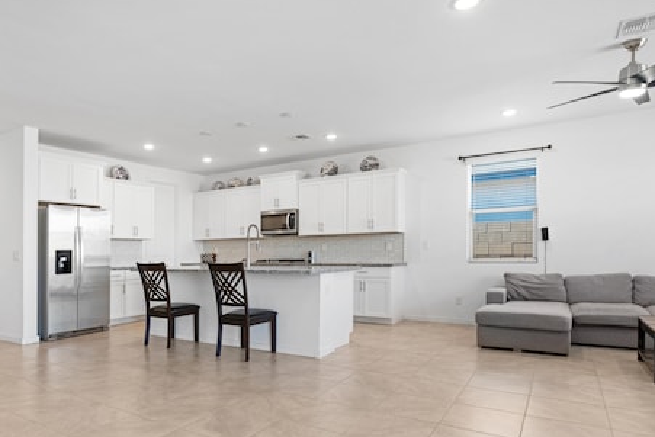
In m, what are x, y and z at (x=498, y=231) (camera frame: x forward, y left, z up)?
(6.37, -2.39, -0.21)

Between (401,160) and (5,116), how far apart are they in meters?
5.38

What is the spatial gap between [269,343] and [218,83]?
2704mm

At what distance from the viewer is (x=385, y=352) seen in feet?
14.9

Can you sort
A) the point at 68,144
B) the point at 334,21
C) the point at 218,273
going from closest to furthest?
the point at 334,21 → the point at 218,273 → the point at 68,144

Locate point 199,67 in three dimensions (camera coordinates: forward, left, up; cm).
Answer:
(373, 113, 131)

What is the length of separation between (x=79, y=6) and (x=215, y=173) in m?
5.81

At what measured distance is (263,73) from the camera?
3941 millimetres

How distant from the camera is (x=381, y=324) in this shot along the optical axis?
635 centimetres

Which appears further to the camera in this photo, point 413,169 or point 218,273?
point 413,169

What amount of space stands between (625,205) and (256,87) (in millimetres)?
4731

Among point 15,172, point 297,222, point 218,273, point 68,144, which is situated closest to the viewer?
point 218,273

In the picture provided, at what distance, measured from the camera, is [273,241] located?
7807mm

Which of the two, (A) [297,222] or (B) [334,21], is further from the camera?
(A) [297,222]

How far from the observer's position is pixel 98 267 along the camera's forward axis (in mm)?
5594

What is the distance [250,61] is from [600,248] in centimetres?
490

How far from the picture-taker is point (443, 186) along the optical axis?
6.70 m

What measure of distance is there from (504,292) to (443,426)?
10.7 ft

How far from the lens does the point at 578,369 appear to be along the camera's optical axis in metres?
4.04

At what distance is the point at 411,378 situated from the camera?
11.8 ft

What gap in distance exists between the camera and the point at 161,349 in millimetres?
4427

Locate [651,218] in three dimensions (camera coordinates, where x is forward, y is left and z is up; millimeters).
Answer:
(5631, -3848, -33)

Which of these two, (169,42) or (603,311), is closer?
(169,42)
